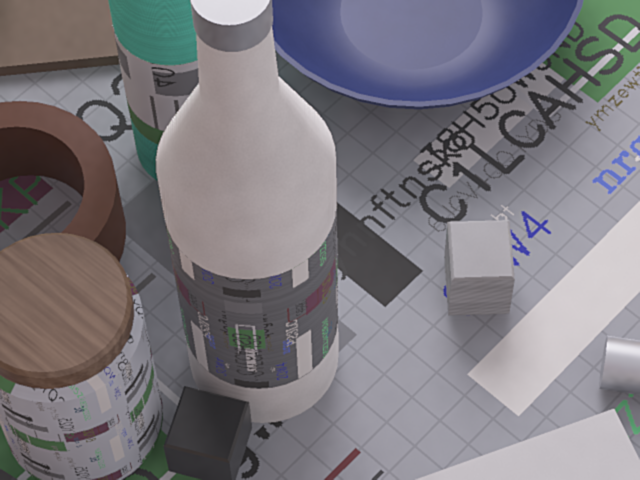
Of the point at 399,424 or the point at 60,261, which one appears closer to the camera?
the point at 60,261

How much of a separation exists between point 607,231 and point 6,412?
0.334 metres

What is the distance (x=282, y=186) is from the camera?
0.744 metres

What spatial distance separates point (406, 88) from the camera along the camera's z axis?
3.299 feet

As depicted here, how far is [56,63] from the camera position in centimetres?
101.9

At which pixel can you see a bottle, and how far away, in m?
[251, 220], 0.749 m

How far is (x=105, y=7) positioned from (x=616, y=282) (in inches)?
12.83

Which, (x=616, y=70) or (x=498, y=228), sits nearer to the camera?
(x=498, y=228)

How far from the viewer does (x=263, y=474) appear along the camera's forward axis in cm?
90.2

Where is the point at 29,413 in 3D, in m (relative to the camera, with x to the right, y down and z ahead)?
(-0.130, 0.078, 0.818)

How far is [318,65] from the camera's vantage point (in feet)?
3.284

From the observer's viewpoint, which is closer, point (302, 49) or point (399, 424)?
point (399, 424)

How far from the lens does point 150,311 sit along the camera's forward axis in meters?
0.948

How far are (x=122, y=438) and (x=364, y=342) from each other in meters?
0.145

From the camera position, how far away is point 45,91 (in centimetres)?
101.8

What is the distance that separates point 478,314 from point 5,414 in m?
0.252

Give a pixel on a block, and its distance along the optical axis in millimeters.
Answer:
(479, 267), 913 millimeters

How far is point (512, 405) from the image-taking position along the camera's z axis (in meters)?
0.918

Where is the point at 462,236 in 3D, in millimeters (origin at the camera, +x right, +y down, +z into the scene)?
(72, -2, 922)
